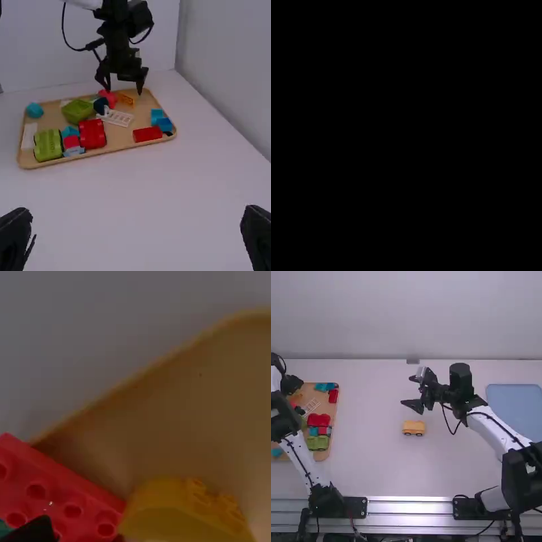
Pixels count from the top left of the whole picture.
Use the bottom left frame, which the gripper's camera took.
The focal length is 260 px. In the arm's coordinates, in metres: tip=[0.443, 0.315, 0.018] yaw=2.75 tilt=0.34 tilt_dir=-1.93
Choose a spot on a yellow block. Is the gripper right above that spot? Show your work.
Yellow block: pixel (190, 522)
Spot straight below the gripper: (176, 523)
Error right in the picture ~ 0.005 m
Error up in the picture ~ 0.001 m
Picture right, in the arm's axes = (cos(yaw), sin(yaw)) = (cos(2.75), sin(2.75)) = (-0.924, 0.382)
Picture up, in the arm's axes = (-sin(yaw), cos(yaw)) = (-0.382, -0.924)
Move = error right * picture right + error up * picture up = 0.005 * (-0.924, 0.382) + 0.001 * (-0.382, -0.924) = (-0.005, 0.001) m
Target = tip + move = (0.443, 0.315) + (-0.005, 0.001) = (0.438, 0.316) m
Length of the move = sqrt((-0.005)**2 + 0.001**2) = 0.005 m
Lined up (within 0.02 m)? 0.005 < 0.02, so yes
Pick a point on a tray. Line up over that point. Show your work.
Tray: pixel (237, 404)
Spot straight below the gripper: (176, 523)
Error right in the picture ~ 0.028 m
Error up in the picture ~ 0.045 m
Picture right, in the arm's axes = (cos(yaw), sin(yaw)) = (cos(2.75), sin(2.75)) = (-0.924, 0.382)
Picture up, in the arm's axes = (-sin(yaw), cos(yaw)) = (-0.382, -0.924)
Move = error right * picture right + error up * picture up = 0.028 * (-0.924, 0.382) + 0.045 * (-0.382, -0.924) = (-0.043, -0.031) m
Target = tip + move = (0.443, 0.315) + (-0.043, -0.031) = (0.400, 0.284) m
Length of the move = sqrt((-0.043)**2 + (-0.031)**2) = 0.053 m
Lined up to begin with (within 0.02 m)? 0.053 >= 0.02, so no
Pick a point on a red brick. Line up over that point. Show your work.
Red brick: pixel (42, 489)
Spot straight below the gripper: (176, 523)
Error right in the picture ~ -0.055 m
Error up in the picture ~ 0.011 m
Picture right, in the arm's axes = (cos(yaw), sin(yaw)) = (cos(2.75), sin(2.75)) = (-0.924, 0.382)
Picture up, in the arm's axes = (-sin(yaw), cos(yaw)) = (-0.382, -0.924)
Move = error right * picture right + error up * picture up = -0.055 * (-0.924, 0.382) + 0.011 * (-0.382, -0.924) = (0.047, -0.031) m
Target = tip + move = (0.443, 0.315) + (0.047, -0.031) = (0.490, 0.284) m
Length of the move = sqrt(0.047**2 + (-0.031)**2) = 0.056 m
Lined up to begin with (within 0.02 m)? 0.056 >= 0.02, so no
